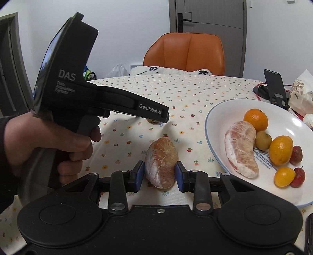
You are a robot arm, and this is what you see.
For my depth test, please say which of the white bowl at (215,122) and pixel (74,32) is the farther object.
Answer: The white bowl at (215,122)
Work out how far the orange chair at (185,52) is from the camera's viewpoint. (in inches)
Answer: 29.1 in
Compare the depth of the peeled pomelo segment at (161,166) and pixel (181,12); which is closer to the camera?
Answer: The peeled pomelo segment at (161,166)
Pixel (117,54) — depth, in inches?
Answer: 61.6 in
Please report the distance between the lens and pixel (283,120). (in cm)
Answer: 19.3 cm
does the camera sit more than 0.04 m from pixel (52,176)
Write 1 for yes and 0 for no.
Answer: 1
